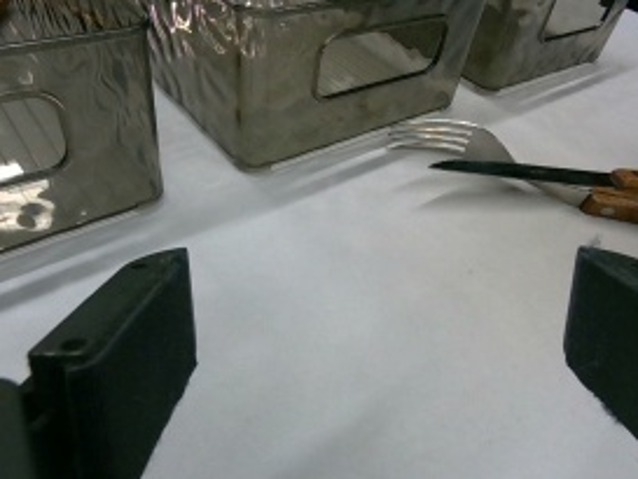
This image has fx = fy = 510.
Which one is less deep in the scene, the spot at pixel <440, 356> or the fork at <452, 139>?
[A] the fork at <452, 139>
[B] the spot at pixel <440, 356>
[B] the spot at pixel <440, 356>
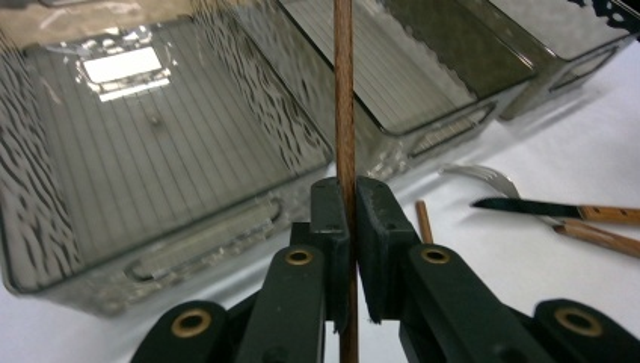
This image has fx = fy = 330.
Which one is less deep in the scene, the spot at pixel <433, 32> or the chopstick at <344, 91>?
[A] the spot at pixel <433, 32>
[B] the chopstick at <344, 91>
[B] the chopstick at <344, 91>
